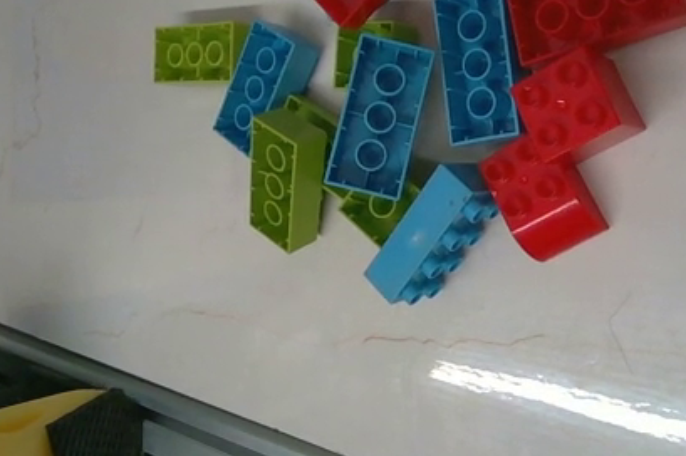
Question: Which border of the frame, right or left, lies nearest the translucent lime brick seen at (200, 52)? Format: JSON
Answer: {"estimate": "left"}

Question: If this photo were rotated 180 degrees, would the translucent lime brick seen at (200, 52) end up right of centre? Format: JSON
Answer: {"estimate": "yes"}

